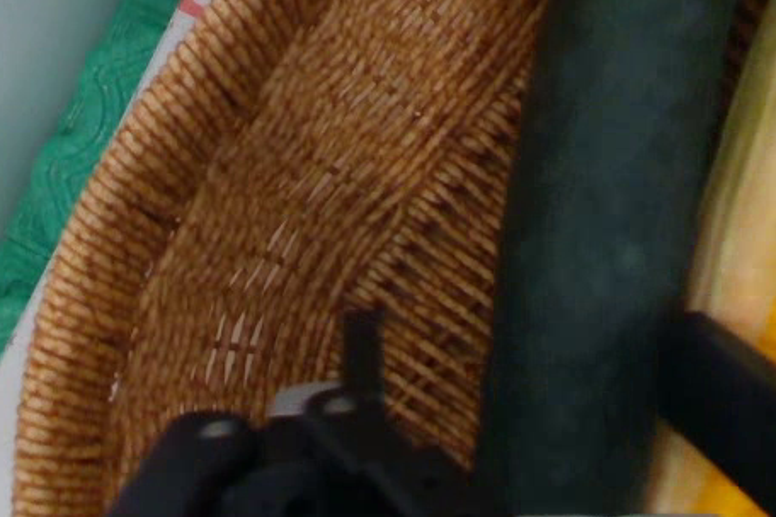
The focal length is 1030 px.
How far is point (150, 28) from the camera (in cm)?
52.3
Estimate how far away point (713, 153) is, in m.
0.208
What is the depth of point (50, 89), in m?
0.523
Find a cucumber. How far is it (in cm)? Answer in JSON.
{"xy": [620, 118], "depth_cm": 19.7}
